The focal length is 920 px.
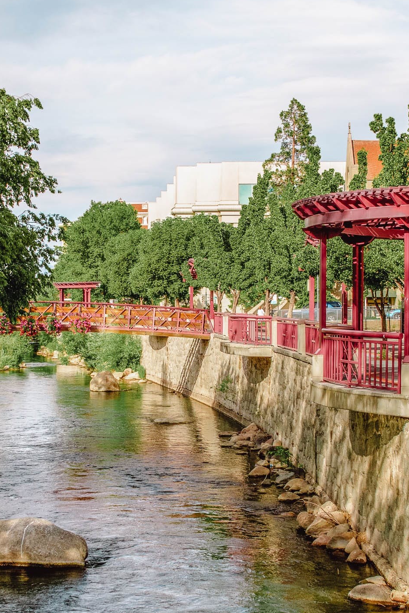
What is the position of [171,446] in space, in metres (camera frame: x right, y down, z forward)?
(-0.92, 3.90, 25.31)

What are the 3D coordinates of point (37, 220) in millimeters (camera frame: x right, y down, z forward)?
(-3269, -1674, 17924)

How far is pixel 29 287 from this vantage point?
15692 millimetres

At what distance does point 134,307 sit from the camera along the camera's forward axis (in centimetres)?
3949

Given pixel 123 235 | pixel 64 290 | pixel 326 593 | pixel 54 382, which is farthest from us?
pixel 123 235

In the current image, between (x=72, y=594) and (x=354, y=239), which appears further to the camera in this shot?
(x=354, y=239)

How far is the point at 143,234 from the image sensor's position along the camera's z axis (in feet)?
208

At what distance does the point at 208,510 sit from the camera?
17.9 metres

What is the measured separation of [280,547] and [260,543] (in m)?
0.37

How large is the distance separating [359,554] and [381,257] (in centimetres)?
1230

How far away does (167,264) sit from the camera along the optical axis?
175ft

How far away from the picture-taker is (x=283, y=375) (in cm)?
2460

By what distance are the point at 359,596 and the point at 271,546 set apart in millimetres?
3047

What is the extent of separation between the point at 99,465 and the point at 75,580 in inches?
347

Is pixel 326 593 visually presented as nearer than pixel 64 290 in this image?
Yes

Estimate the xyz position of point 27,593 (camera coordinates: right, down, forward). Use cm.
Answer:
(-257, 416, 1312)

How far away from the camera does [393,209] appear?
14091 millimetres

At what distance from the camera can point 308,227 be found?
16814mm

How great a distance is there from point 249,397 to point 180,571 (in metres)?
15.7

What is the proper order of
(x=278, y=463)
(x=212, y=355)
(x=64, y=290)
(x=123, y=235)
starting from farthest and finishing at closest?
(x=123, y=235) → (x=64, y=290) → (x=212, y=355) → (x=278, y=463)

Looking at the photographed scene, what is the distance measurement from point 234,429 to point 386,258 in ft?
24.6

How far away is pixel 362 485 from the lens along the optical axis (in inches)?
608

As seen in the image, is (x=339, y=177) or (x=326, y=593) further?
(x=339, y=177)
